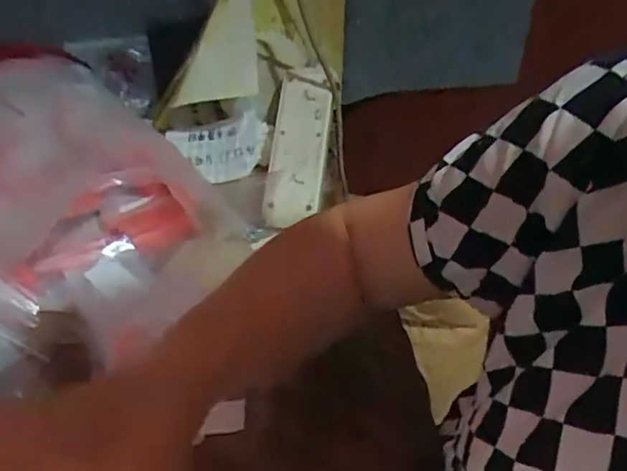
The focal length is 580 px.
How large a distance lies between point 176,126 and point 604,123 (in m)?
0.53

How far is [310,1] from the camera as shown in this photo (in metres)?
0.67

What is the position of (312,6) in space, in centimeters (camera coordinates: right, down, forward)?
(-0.1, -27.4, 69.0)

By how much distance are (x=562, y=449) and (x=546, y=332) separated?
59 mm

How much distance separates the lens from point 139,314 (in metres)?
0.54

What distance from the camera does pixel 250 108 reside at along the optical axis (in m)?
0.65

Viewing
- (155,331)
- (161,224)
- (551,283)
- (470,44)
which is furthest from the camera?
(470,44)

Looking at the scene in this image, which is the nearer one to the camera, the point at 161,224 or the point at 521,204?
the point at 521,204

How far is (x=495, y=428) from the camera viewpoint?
32.8 cm

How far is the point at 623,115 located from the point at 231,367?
0.913 ft

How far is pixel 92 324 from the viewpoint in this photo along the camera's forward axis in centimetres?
52.2

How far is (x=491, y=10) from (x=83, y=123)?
1.924ft

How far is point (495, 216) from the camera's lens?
1.022 ft

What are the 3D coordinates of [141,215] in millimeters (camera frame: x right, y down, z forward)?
(-177, -20, 593)

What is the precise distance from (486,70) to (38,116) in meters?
0.64

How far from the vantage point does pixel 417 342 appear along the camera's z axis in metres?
0.77

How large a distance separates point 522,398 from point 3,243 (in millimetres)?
471

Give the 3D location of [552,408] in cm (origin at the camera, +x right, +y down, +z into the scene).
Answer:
(12.0, 8.7, 28.9)

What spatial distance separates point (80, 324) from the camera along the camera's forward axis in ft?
1.70

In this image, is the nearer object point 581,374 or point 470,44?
point 581,374

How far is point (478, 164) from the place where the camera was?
0.32 metres

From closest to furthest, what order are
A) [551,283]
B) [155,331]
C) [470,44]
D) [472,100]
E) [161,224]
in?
[551,283] → [155,331] → [161,224] → [470,44] → [472,100]

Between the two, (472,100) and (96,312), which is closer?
(96,312)
